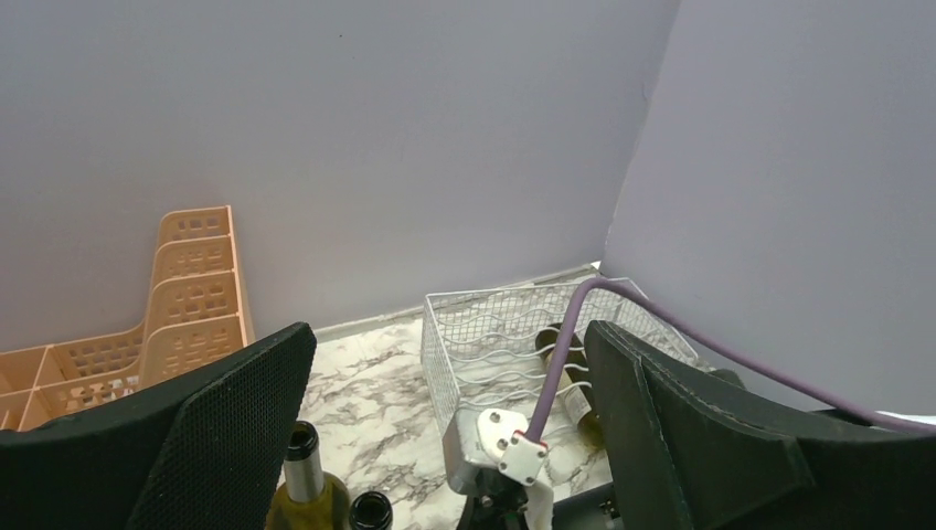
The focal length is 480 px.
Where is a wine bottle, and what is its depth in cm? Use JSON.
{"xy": [369, 507], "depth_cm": 32.3}
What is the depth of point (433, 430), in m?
0.72
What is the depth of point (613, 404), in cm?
12.4
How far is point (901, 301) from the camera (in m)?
0.67
